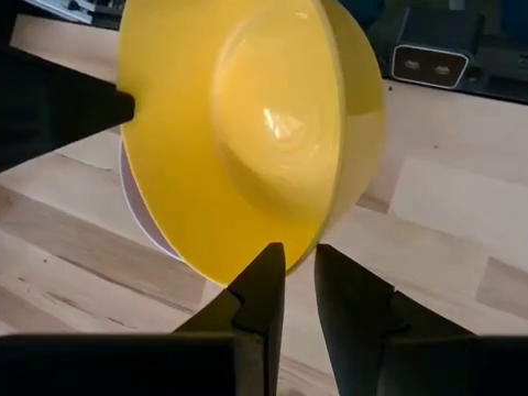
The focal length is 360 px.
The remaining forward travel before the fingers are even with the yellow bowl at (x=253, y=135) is 6 cm.
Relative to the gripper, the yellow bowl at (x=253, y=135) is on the left.
